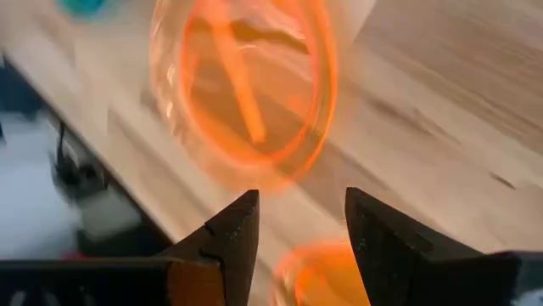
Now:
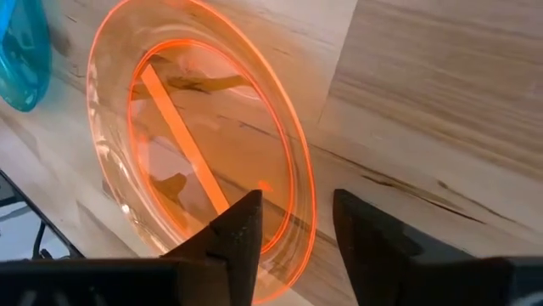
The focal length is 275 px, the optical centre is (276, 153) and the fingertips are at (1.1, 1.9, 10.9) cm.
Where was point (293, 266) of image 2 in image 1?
[299, 165]
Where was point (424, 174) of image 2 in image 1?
[407, 102]
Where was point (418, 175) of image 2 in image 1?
[403, 103]
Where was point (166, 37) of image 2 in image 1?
out of view
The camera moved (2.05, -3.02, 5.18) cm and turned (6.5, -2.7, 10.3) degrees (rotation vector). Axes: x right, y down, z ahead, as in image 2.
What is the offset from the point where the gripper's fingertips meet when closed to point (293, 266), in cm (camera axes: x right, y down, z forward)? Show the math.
In image 1: (299, 165)
Lens distortion: small
Corrected for the turn = (299, 165) rotated by (-6.5, 2.7, -10.3) degrees = (317, 191)
Shift in y = 191 - 266 = -75 px
Pixels from centre = 191 - 153 = 38 px
Depth = (focal length · move down - pixels from centre · move ahead) / shift = (275 · (-3.02) - 38 · 5.18) / (-75) = (-830.5 - 196.84) / (-75) = -1027.34 / (-75) = 13.7 cm
Right of the camera = (x - centre x) · depth / focal length = (293 - 276) · 13.7 / 275 = 0.8 cm
Down from the camera = (y - centre y) · depth / focal length = (266 - 153) · 13.7 / 275 = 5.6 cm
Offset = (right, down, depth) - fingertips = (0.8, 5.6, 13.7) - (1.1, 1.9, 10.9) = (-0.3, 3.7, 2.8) cm
Between the fingers? no
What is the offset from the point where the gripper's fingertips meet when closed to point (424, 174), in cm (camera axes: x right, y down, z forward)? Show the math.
In image 1: (407, 102)
Lens distortion: small
Corrected for the turn = (407, 102) rotated by (-6.5, 2.7, -10.3) degrees = (412, 109)
Shift in y = 109 - 174 = -65 px
Pixels from centre = 109 - 153 = -44 px
Depth = (focal length · move down - pixels from centre · move ahead) / shift = (275 · (-3.02) - (-44) · 5.18) / (-65) = (-830.5 - (-227.92)) / (-65) = -602.58 / (-65) = 9.3 cm
Right of the camera = (x - centre x) · depth / focal length = (424 - 276) · 9.3 / 275 = 5.0 cm
Down from the camera = (y - centre y) · depth / focal length = (174 - 153) · 9.3 / 275 = 0.7 cm
Offset = (right, down, depth) - fingertips = (5.0, 0.7, 9.3) - (1.1, 1.9, 10.9) = (3.9, -1.2, -1.6) cm
Between the fingers? maybe
